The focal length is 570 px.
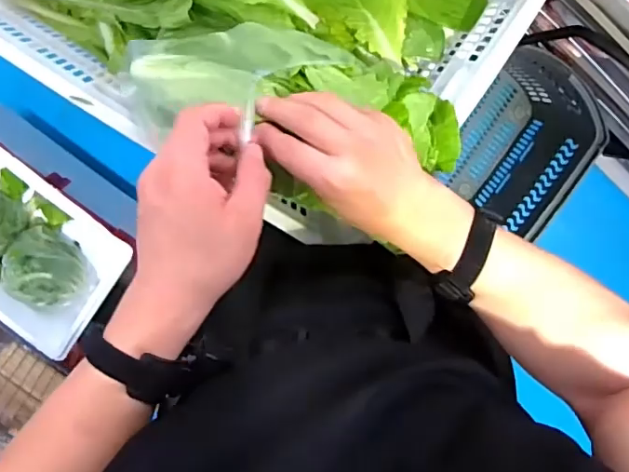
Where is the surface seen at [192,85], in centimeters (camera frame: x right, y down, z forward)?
(-10.3, -12.8, 46.8)

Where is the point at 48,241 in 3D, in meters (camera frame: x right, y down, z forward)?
(-0.699, 0.022, 1.393)

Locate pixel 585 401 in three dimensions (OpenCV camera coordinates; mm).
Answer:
(212, 129, 397)

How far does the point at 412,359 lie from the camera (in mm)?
423

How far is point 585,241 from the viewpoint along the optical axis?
1851 millimetres

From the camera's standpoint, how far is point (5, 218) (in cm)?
136.6

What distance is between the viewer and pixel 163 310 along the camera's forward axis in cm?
37.6

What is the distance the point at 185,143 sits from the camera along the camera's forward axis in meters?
0.37

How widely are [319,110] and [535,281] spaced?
21.3cm

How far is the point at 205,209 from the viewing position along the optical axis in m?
0.37

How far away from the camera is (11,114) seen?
1.36 m

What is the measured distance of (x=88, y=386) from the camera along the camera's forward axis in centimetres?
37.8

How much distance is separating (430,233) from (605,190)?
1472 millimetres

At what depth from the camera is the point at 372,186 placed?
16.35 inches
